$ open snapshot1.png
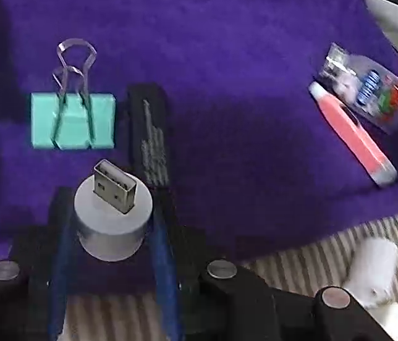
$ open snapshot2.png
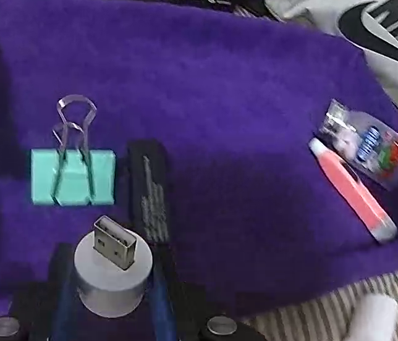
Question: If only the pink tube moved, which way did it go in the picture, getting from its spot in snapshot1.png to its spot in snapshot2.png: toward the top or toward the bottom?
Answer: toward the bottom

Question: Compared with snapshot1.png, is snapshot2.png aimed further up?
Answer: yes

